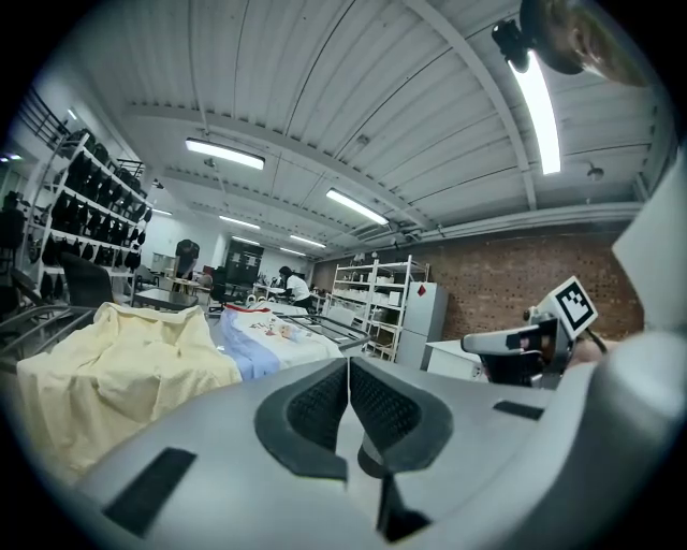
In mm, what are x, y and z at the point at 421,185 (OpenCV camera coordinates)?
(1167, -1445, 2190)

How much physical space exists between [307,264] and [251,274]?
2025 millimetres

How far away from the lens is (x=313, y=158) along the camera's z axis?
6.128 feet

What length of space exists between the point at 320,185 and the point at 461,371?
3.396 m

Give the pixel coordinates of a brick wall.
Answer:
(516,280)

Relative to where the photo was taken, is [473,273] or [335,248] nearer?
[473,273]

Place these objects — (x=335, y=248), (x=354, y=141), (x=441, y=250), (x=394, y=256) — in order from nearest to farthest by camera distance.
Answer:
(x=354, y=141) < (x=441, y=250) < (x=394, y=256) < (x=335, y=248)

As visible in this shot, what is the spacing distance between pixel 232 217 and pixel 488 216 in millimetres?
6223

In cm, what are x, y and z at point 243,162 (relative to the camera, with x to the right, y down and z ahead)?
(-142.0, -158.3, 171.7)

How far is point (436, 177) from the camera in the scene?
1936 millimetres

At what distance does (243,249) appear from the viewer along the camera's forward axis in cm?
472.7

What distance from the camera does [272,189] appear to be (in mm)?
3081

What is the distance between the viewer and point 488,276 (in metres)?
2.158

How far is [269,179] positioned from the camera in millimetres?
2725

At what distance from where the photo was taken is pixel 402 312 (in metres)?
2.819

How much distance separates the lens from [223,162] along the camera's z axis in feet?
7.153

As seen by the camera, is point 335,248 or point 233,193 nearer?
point 233,193

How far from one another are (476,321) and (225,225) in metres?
6.737
